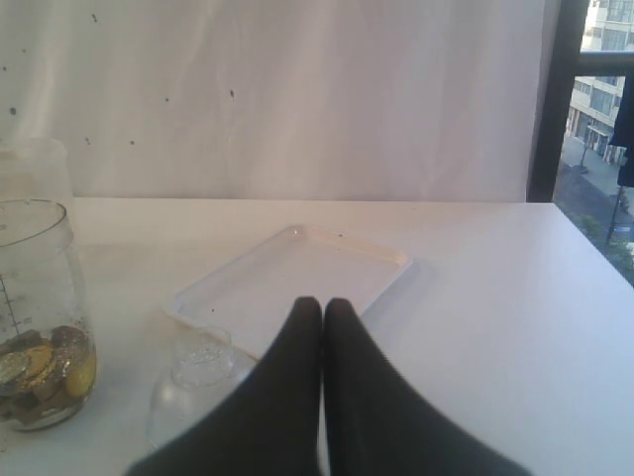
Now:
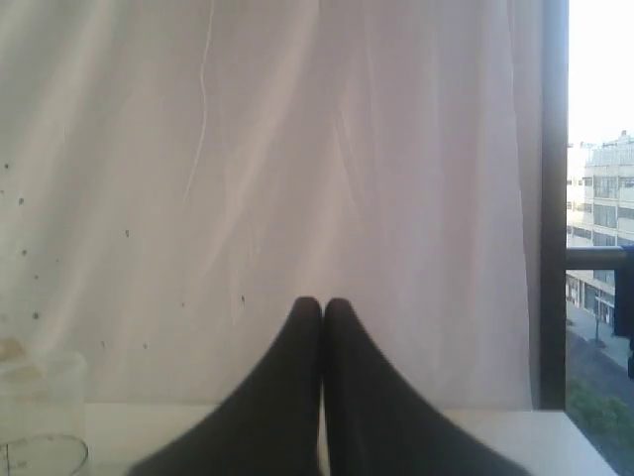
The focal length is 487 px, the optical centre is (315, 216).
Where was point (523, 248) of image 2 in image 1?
[540, 32]
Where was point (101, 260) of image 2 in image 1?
[69, 47]
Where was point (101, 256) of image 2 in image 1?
[69, 42]
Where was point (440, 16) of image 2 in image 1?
out of view
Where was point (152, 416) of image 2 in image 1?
[145, 210]
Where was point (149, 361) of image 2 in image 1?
[136, 158]
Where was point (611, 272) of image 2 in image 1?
[622, 79]
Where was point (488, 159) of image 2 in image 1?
out of view
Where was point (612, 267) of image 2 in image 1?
[624, 73]
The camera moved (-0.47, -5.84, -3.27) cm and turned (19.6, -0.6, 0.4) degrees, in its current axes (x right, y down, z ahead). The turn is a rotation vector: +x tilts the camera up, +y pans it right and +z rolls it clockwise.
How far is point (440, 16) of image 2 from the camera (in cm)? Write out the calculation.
Same point in image 1: out of view, so can't triangulate
Depth ≈ 69.4 cm
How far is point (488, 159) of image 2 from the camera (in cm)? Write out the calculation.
Same point in image 1: out of view, so can't triangulate
Depth ≈ 70.6 cm
